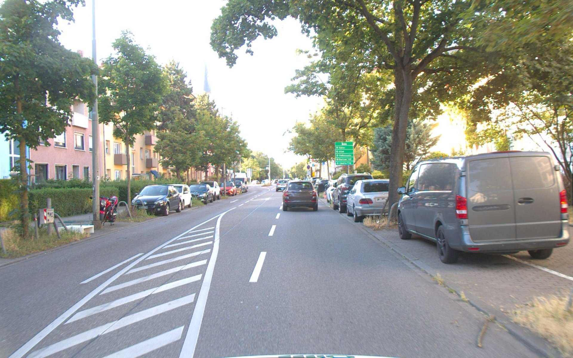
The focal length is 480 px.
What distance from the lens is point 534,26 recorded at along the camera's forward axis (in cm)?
511

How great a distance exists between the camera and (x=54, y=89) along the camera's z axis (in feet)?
45.8

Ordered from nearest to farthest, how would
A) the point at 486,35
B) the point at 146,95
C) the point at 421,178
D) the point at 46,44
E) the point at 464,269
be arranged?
the point at 486,35 → the point at 464,269 → the point at 421,178 → the point at 46,44 → the point at 146,95

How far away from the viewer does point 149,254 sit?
34.4 ft

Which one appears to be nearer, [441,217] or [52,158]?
[441,217]

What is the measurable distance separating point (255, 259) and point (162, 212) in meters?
15.1

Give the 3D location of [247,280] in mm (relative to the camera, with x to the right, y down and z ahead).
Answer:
(-663, 1519, 7345)

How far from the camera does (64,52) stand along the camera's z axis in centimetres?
1263

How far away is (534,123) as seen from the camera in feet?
58.5

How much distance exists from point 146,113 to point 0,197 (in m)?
6.35

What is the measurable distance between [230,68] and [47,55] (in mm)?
4843

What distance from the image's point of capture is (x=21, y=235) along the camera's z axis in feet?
41.2

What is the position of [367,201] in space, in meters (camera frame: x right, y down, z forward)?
(2.53, 0.81, 15.99)

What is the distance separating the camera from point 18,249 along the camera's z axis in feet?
38.3

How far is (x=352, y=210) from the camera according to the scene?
19147 mm

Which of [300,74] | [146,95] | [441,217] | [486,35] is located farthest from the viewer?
[300,74]

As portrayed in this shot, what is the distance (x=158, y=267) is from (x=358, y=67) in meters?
10.6

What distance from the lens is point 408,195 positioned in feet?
37.7

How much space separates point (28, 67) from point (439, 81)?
1211 centimetres

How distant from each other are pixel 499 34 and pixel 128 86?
1841 cm

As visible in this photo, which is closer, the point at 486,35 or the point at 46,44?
the point at 486,35

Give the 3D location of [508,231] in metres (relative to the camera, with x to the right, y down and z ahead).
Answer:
(3.49, 0.85, 7.75)

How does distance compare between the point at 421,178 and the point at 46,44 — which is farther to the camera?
the point at 46,44
